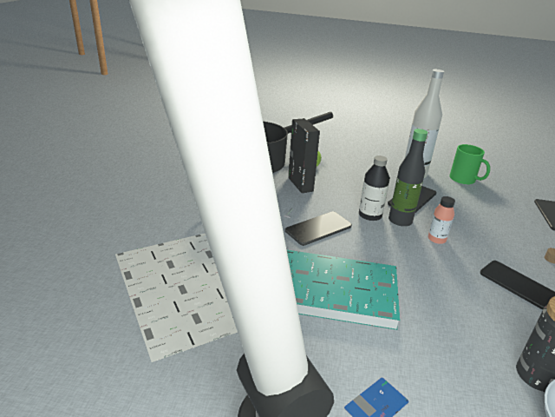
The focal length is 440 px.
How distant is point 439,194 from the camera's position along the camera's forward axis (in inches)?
47.42

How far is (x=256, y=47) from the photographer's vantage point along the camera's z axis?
2634mm

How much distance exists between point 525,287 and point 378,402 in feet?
1.423

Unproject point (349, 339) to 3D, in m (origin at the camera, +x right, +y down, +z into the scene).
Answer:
(0.123, 0.222, 0.750)

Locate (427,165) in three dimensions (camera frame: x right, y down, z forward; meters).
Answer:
(0.432, -0.124, 1.262)

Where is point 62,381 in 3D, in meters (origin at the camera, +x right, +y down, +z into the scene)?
(-0.311, 0.251, 0.661)

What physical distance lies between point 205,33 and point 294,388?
39.2cm

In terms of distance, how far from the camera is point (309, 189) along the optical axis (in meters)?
1.171

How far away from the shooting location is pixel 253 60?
236.1cm

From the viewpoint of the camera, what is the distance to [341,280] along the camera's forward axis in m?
0.843

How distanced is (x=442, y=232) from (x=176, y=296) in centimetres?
59.0

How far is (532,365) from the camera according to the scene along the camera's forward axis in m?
0.661

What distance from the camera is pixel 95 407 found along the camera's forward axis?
2.059 ft

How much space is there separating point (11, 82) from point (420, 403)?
1879 mm

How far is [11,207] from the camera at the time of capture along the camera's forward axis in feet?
3.436

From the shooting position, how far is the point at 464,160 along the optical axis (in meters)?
1.233

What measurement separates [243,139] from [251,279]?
0.440ft
